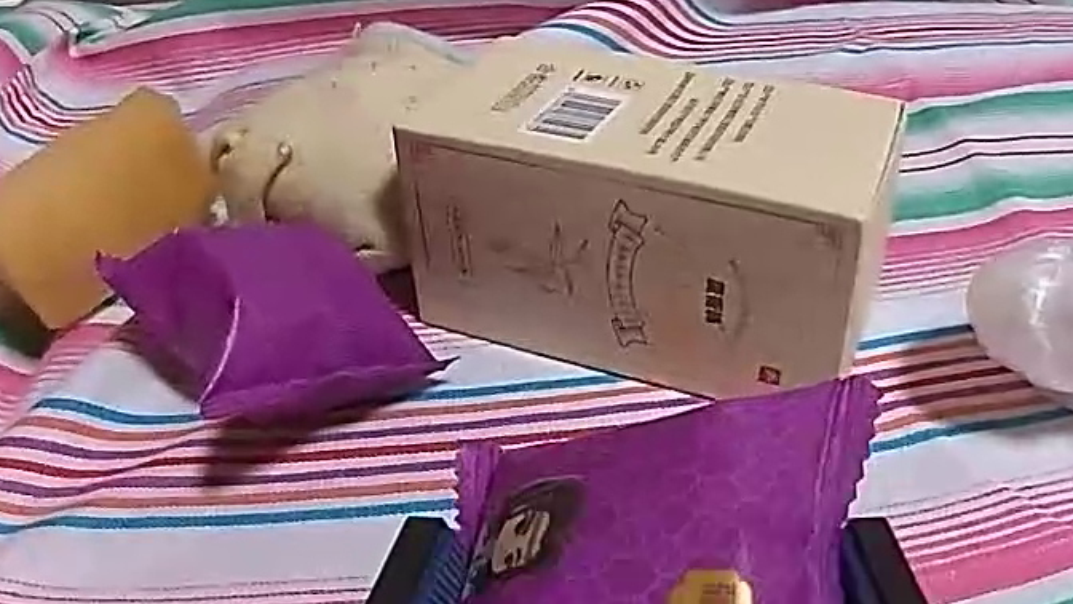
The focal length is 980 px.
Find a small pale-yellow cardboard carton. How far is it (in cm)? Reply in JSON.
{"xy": [650, 219], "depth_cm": 18.3}
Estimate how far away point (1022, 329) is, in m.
0.176
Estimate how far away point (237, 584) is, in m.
0.159
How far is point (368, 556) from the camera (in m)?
0.167
